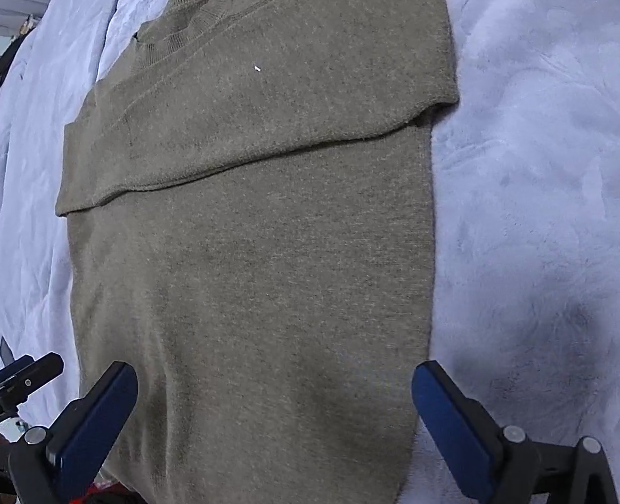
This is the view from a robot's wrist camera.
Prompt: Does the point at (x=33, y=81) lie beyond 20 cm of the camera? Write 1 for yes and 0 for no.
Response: 1

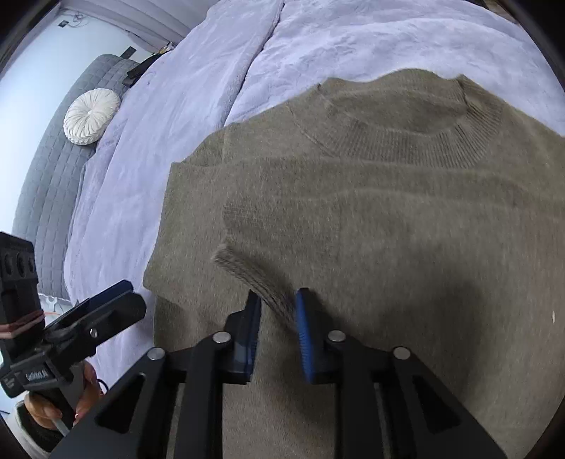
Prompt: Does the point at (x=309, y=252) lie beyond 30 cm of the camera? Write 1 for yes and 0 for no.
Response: 0

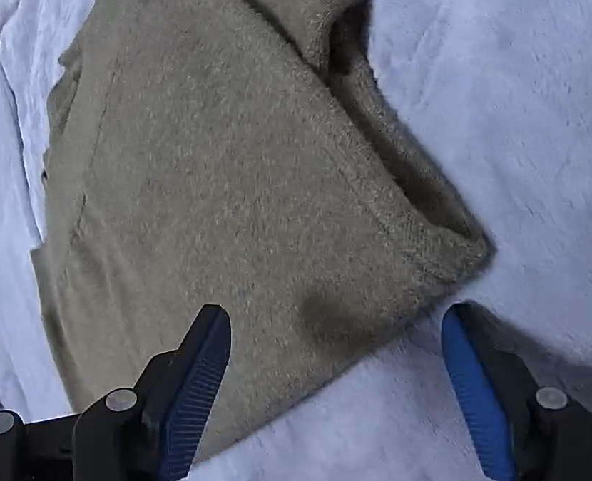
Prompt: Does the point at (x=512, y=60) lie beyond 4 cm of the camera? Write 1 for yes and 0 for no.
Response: 1

